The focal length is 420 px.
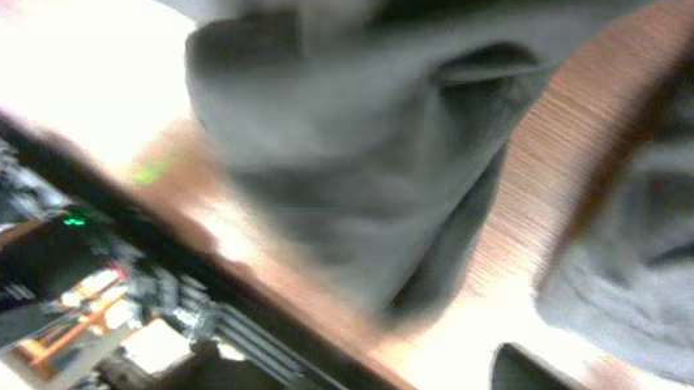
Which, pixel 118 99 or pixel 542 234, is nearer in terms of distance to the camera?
pixel 542 234

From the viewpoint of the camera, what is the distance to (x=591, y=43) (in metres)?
0.146

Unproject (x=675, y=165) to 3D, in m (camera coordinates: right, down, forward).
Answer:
(0.109, -0.010, 0.137)

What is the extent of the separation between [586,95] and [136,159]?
1.008 ft

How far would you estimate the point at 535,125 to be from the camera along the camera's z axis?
0.170m

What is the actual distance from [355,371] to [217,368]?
0.257 metres

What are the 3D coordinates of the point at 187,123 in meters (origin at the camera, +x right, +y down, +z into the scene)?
(-0.103, -0.046, 0.278)

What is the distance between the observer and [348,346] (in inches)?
12.61

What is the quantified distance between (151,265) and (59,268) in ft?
0.225

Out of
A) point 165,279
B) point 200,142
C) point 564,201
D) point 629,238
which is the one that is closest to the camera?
point 629,238

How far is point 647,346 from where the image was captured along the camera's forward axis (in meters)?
0.169

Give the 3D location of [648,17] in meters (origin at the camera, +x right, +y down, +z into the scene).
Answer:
(0.098, -0.058, 0.135)

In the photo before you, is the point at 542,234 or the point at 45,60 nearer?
the point at 542,234

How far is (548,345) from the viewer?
8.82 inches

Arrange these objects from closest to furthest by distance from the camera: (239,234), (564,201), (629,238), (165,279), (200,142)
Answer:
(629,238), (564,201), (200,142), (239,234), (165,279)

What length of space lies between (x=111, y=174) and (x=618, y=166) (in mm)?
367

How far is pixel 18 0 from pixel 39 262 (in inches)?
7.47

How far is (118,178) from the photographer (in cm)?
36.1

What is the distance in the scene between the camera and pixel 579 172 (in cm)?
17.1

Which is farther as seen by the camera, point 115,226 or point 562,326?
point 115,226

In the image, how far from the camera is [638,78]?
14.5 cm

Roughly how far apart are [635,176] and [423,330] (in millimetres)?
164

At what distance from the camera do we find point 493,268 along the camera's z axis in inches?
8.51
